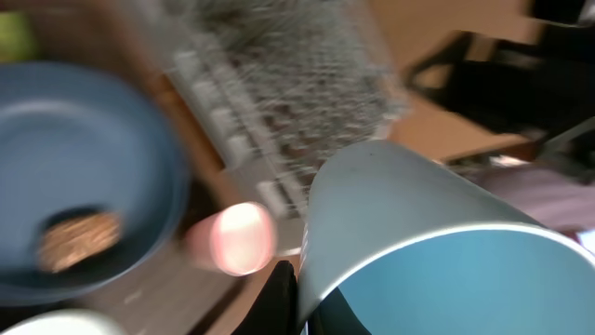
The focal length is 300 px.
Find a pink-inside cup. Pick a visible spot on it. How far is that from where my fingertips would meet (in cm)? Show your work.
Where the fingertips would meet: pixel (296, 274), depth ≈ 9.5 cm
Pink-inside cup: pixel (232, 238), depth ≈ 32.5 cm
Forward = object depth - fingertip depth = 32.5 - 9.5 = 23.0 cm
Right of the fingertips ≈ -7.1 cm
Down from the fingertips ≈ 4.2 cm
Distance = sqrt(forward^2 + right^2 + down^2) = sqrt(23.0^2 + (-7.1)^2 + 4.2^2) = 24.4 cm
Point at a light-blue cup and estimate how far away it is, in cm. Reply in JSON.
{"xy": [439, 263], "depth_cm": 12.7}
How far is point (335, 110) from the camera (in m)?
0.652
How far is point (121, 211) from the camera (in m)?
0.324
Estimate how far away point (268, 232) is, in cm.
36.1
